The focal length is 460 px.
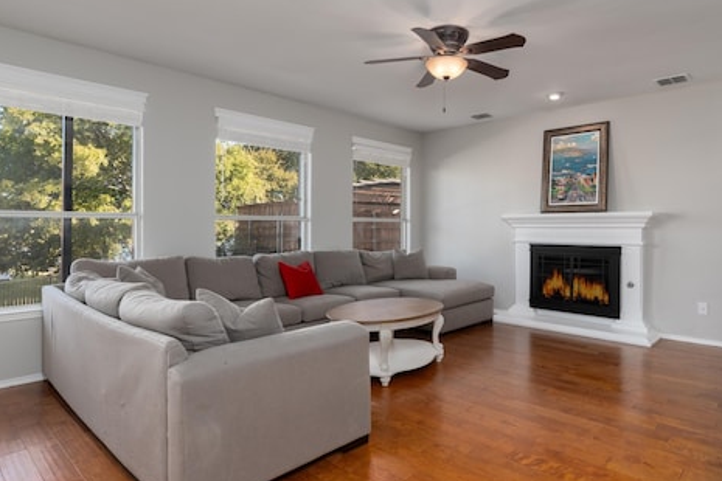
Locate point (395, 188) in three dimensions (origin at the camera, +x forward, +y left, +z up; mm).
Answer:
(6560, -516, 754)

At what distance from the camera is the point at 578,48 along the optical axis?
133 inches

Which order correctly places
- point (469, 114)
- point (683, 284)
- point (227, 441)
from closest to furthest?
point (227, 441) → point (683, 284) → point (469, 114)

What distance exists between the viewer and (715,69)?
145 inches

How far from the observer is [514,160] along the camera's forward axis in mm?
5603

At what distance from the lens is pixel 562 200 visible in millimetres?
5053

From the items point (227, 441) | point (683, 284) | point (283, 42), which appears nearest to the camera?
point (227, 441)

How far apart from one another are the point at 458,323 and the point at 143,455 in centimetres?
343

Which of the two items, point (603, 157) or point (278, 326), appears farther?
point (603, 157)

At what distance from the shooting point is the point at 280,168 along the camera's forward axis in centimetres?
525

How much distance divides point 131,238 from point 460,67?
3.14 meters

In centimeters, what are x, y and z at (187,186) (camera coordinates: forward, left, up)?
(446, 160, 51)

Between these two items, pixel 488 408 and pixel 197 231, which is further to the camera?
pixel 197 231

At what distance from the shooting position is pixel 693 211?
421cm

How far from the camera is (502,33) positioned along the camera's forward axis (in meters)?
3.14

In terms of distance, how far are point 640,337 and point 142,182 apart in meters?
4.86

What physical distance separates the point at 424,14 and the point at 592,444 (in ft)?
8.98

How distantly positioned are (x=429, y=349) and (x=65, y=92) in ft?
11.7

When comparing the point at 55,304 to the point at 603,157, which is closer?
the point at 55,304

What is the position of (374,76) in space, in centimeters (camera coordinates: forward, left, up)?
(425, -15, 154)

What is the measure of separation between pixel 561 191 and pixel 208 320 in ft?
14.2

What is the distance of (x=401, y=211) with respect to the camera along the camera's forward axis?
6660 mm

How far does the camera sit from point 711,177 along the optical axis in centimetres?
408
